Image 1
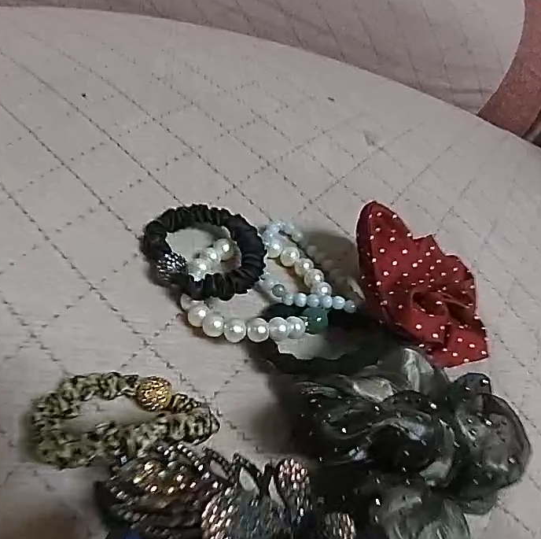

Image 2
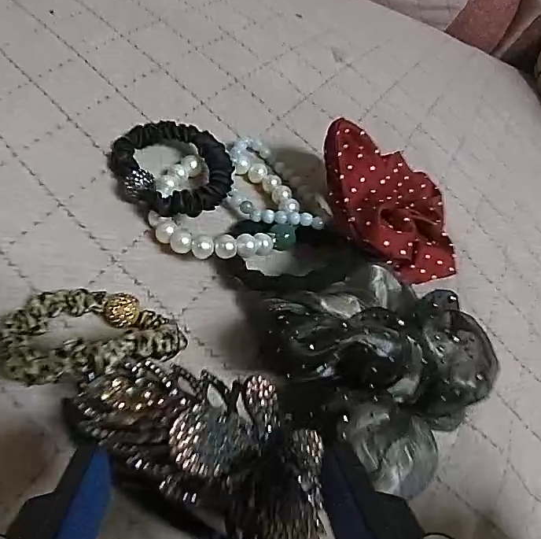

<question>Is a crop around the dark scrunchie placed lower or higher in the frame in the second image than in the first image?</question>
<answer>Higher.</answer>
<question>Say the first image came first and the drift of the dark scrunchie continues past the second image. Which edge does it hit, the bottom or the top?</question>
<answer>The top.</answer>
